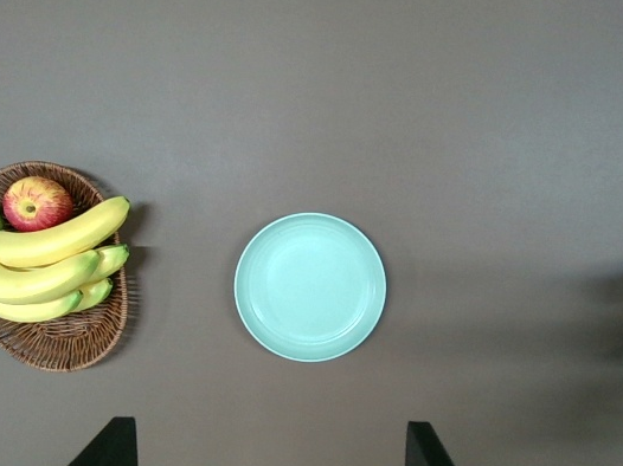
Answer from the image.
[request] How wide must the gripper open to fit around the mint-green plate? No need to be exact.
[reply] around 199 millimetres
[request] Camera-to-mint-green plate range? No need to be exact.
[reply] around 621 millimetres
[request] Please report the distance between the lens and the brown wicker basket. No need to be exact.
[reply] around 638 millimetres
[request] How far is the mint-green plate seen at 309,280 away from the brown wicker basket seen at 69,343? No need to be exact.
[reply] around 347 millimetres
